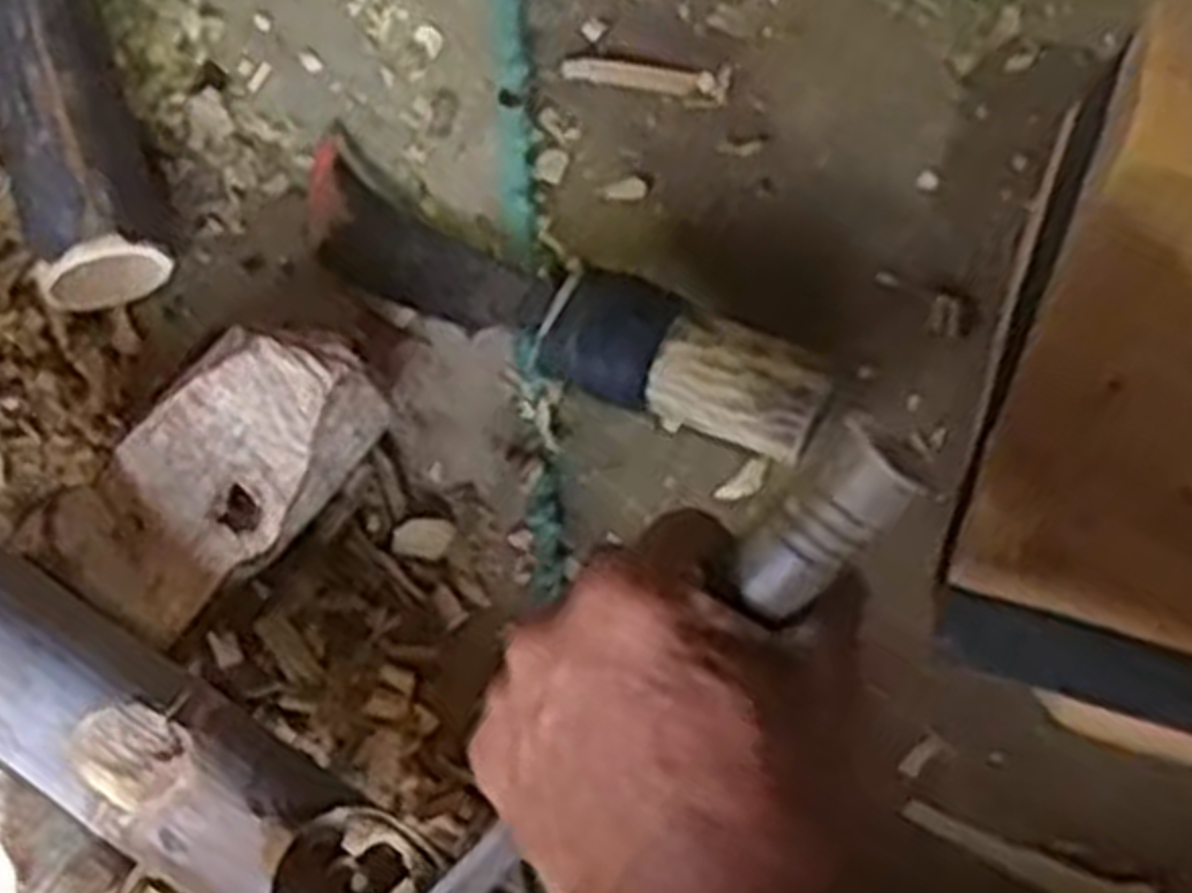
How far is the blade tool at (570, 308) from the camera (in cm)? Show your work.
Edge pixels: (311, 196), (814, 429)
True size across the line of sight ≈ 22.6 cm
Size in the image = √((814 − 311)² + (429 − 196)²) = 554 px
Focal length ≈ 1600 px
Distance = focal length × true size ÷ size in the image = 1600 × 22.6 ÷ 554 = 65.3 cm
